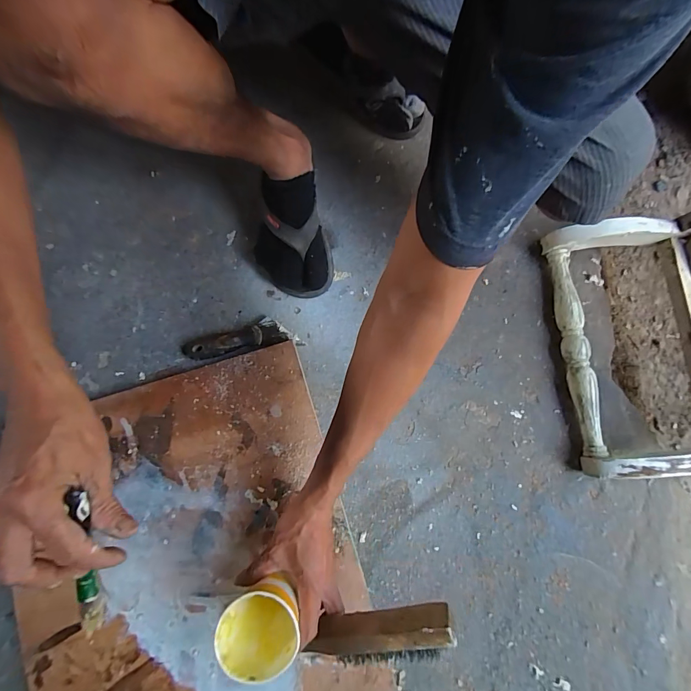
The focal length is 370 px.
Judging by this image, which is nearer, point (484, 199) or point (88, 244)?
point (484, 199)

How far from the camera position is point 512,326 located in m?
0.583

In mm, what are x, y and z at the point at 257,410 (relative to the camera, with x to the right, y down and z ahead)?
(-124, 91, 525)

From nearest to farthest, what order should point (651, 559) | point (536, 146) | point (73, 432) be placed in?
point (536, 146) < point (73, 432) < point (651, 559)

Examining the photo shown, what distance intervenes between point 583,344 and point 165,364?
621 mm

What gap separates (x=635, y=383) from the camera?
63.5cm

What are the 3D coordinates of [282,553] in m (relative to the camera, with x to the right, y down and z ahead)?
(-0.066, 0.217, 0.387)

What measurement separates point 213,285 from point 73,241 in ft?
0.749

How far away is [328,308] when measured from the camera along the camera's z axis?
22.79 inches

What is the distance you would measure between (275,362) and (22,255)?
304 millimetres

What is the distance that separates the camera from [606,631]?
50.7 centimetres

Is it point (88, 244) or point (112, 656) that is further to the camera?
point (88, 244)

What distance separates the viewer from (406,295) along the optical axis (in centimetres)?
29.4

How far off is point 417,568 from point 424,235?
1.518 ft

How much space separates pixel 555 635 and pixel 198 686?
46.9 centimetres

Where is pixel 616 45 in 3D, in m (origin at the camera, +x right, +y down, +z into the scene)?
(0.110, -0.121, 0.150)

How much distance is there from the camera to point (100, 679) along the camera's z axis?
46.6 cm

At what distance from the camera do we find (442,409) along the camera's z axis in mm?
553

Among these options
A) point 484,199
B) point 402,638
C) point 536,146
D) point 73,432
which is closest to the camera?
point 536,146

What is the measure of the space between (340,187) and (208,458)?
1.556 ft

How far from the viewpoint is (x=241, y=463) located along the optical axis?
0.513 meters

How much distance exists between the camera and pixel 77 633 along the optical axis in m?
0.473

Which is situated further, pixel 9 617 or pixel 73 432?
pixel 9 617
